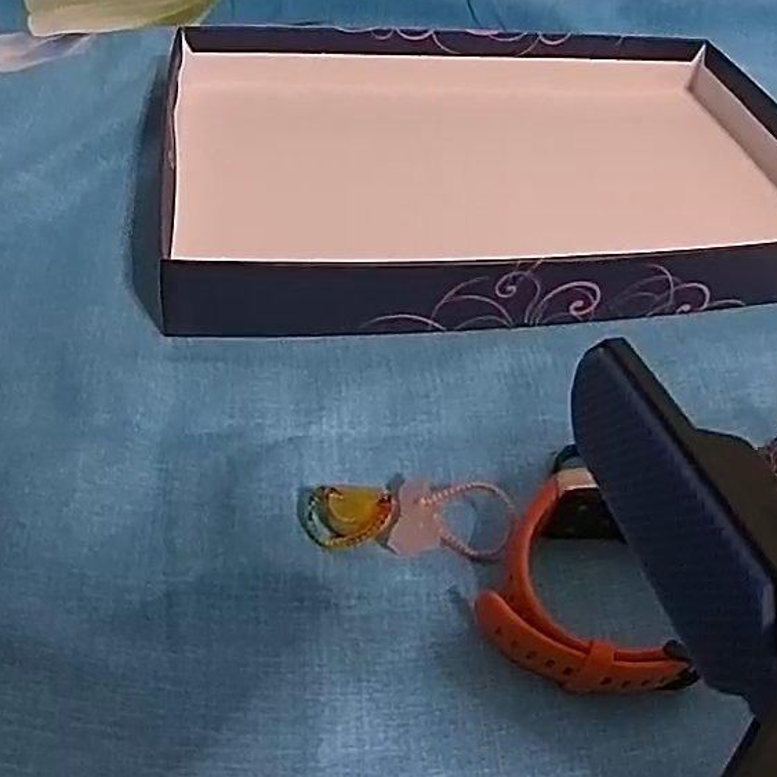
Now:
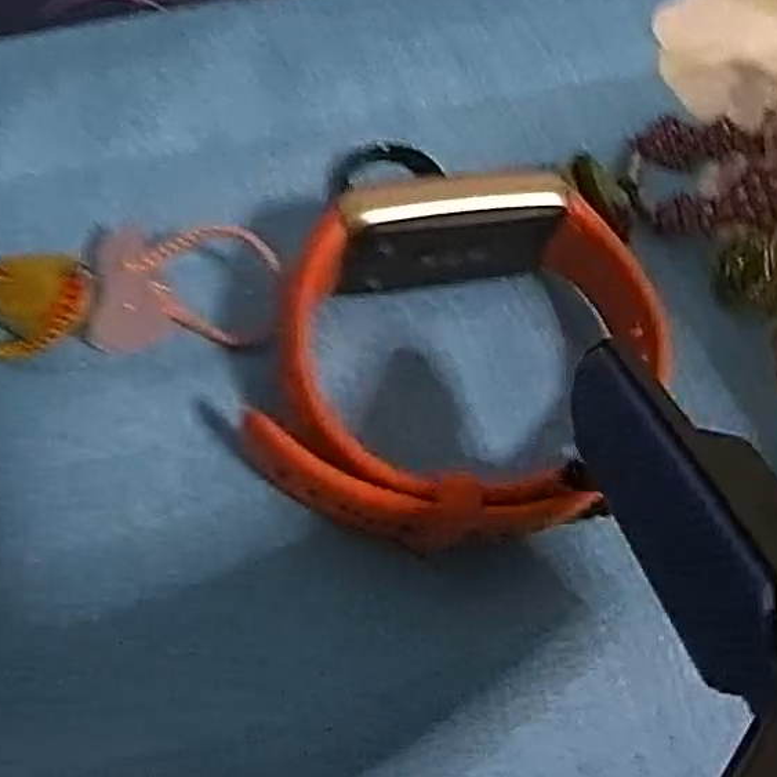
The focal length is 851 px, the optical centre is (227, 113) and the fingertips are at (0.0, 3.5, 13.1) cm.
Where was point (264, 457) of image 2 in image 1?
[488, 622]
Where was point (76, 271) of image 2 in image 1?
[385, 499]
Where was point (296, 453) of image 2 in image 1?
[506, 613]
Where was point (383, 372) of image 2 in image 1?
[569, 584]
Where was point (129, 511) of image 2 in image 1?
[396, 646]
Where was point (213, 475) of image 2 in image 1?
[453, 632]
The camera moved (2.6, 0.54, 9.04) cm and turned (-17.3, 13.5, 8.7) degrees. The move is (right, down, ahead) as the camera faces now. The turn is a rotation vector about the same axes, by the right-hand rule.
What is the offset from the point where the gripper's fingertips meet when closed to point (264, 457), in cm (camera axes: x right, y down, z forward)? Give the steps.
Same point in image 1: (488, 622)
Lens distortion: too large to triangulate
Depth ~ 12.2 cm
Right of the camera ~ 0.6 cm
Down from the camera ~ 5.2 cm
From the fingertips = (right, down, depth) - fingertips = (0.6, 5.2, 12.2) - (0.0, 3.5, 13.1) = (0.6, 1.7, -0.9) cm
Would the fingertips close on that exact spot? maybe
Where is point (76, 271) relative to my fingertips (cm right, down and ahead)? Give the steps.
Same point in image 1: (385, 499)
Lens distortion: too large to triangulate
Depth ~ 14.3 cm
Right of the camera = (x - centre x) * depth / focal length = (76 - 227) * 14.3 / 851 = -2.5 cm
Down from the camera = (y - centre y) * depth / focal length = (271 - 113) * 14.3 / 851 = 2.7 cm
From the fingertips = (right, down, depth) - fingertips = (-2.5, 2.7, 14.3) - (0.0, 3.5, 13.1) = (-2.5, -0.8, 1.2) cm
Would the fingertips close on that exact spot? maybe
